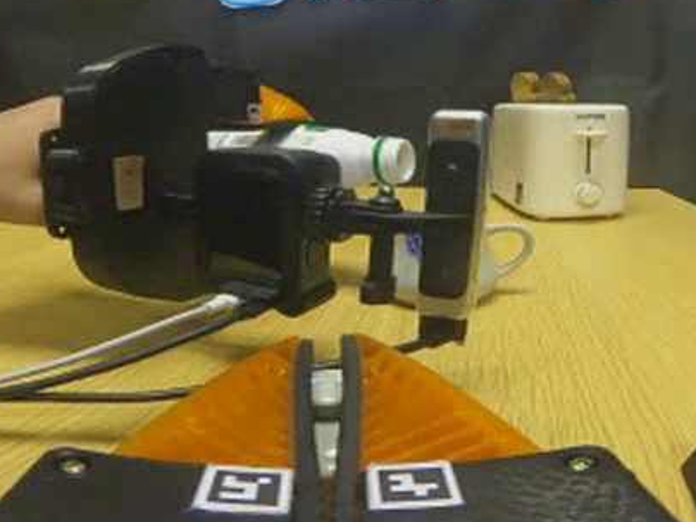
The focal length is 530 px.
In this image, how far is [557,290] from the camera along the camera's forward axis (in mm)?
371

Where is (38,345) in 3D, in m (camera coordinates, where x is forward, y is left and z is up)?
(0.270, 0.181, -0.067)

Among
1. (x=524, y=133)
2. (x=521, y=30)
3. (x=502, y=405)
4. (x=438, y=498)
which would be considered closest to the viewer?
(x=438, y=498)

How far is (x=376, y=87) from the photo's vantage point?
2.523 feet

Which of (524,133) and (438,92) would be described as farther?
(438,92)

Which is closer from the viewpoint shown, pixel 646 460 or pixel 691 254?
pixel 646 460

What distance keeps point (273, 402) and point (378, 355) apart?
0.114 ft

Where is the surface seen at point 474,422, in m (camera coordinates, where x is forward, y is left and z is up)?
(0.103, -0.027, -0.040)

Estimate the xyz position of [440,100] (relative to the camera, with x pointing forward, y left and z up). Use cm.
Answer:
(76.7, -14.8, 27.5)

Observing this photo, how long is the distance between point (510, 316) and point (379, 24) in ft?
2.007

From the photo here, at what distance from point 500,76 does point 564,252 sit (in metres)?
0.420

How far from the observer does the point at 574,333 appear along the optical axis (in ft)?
0.971

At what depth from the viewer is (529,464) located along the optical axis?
0.260 ft

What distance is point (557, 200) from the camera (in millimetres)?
571

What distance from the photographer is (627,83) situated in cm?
72.4

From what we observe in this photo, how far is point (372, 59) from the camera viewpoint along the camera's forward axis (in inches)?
29.74

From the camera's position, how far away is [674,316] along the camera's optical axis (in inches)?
11.88

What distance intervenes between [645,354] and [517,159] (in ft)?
1.330

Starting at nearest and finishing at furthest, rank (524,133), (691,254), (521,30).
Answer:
(691,254)
(524,133)
(521,30)

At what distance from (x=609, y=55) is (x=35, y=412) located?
0.894 metres

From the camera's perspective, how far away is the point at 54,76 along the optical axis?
2.666 feet

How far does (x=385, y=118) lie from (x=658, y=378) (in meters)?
0.653

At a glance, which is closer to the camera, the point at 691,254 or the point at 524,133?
the point at 691,254
